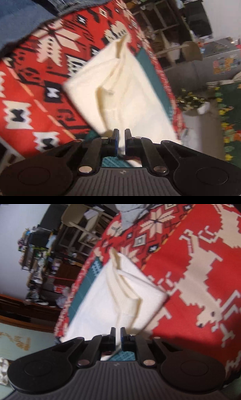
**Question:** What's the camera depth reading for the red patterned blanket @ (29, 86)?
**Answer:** Estimated at 0.11 meters.

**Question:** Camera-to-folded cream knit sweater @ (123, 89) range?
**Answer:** The camera is 0.22 meters from the folded cream knit sweater @ (123, 89).

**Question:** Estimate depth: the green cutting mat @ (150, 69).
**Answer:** The camera is 0.40 meters from the green cutting mat @ (150, 69).

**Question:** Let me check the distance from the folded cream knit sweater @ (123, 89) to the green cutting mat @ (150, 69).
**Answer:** The distance is about 0.22 meters.

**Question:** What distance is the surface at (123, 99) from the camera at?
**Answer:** The surface at (123, 99) sits about 0.22 meters away.

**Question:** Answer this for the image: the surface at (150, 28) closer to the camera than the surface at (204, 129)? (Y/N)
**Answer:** N

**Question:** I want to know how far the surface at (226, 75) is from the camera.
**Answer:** It's roughly 1.38 meters from the lens.

